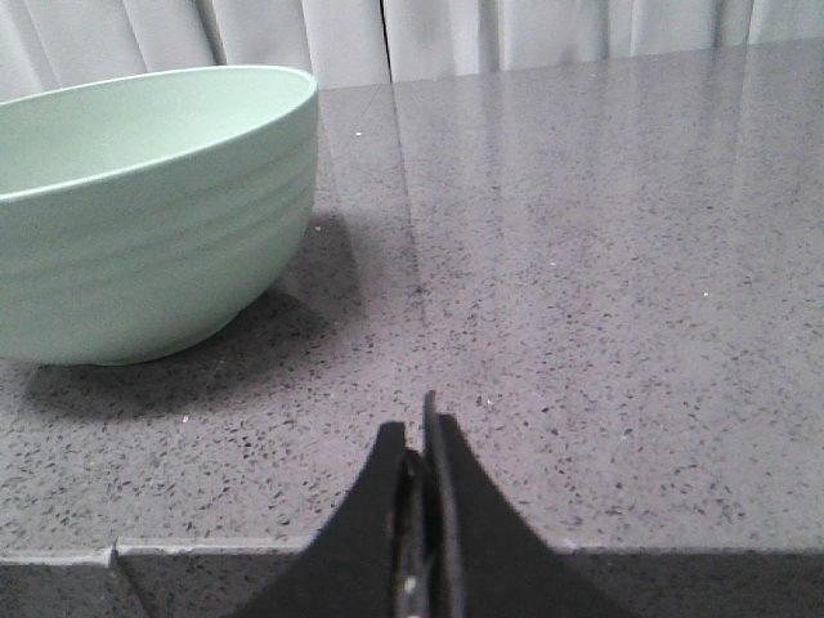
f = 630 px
Prompt: Does the green bowl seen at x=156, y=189 lie closer than 210 millimetres to the tips of the claw? Yes or no?
Response: yes

